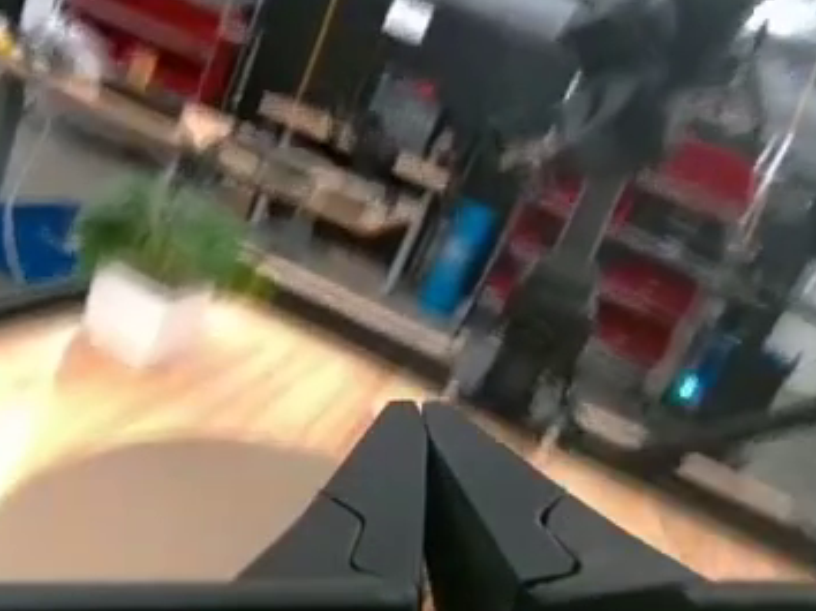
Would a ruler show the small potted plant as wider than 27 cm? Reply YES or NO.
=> NO
